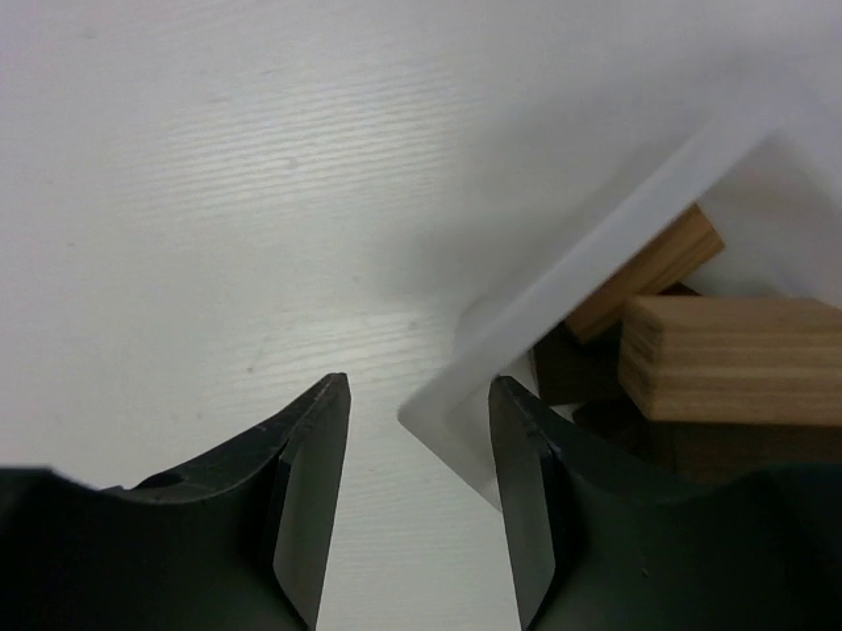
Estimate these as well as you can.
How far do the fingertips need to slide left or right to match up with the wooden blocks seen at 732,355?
right: 8.6 cm
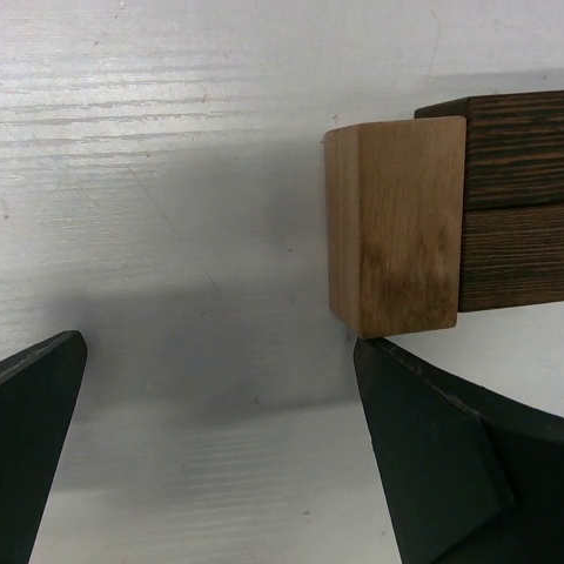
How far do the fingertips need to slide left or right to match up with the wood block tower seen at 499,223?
right: 7.8 cm
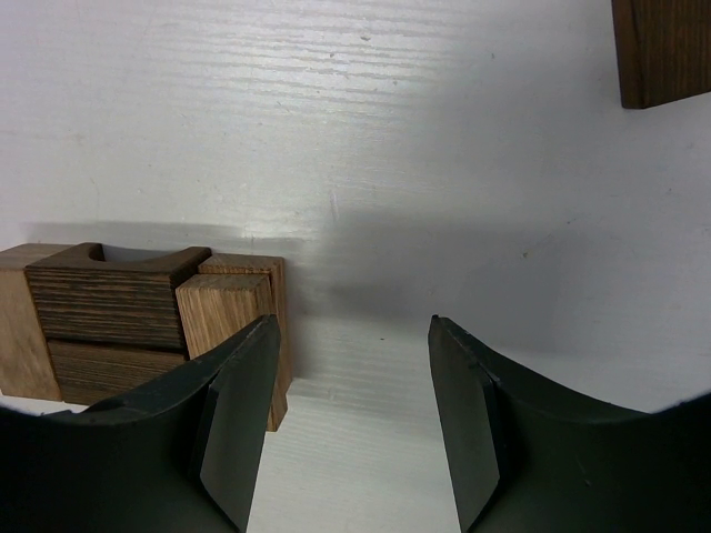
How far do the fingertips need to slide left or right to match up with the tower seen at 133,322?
left: 7.9 cm
